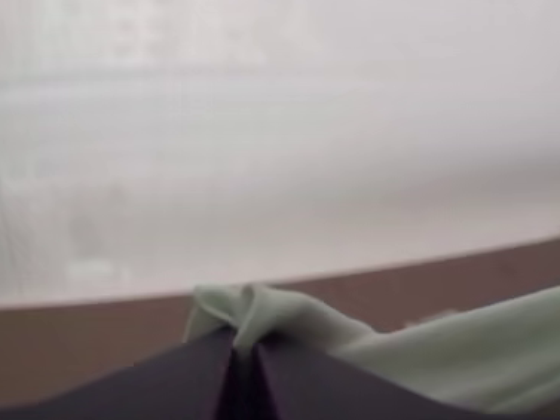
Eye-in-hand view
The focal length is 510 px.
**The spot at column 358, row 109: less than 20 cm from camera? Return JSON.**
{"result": false}

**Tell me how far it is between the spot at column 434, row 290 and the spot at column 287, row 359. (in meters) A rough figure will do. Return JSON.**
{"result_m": 0.64}

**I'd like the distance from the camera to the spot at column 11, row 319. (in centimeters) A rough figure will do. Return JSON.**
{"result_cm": 50}

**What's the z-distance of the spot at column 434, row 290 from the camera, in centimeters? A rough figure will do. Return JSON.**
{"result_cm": 68}

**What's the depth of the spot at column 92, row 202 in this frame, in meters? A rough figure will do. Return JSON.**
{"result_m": 0.52}

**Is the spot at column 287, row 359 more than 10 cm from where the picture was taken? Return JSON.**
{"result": false}

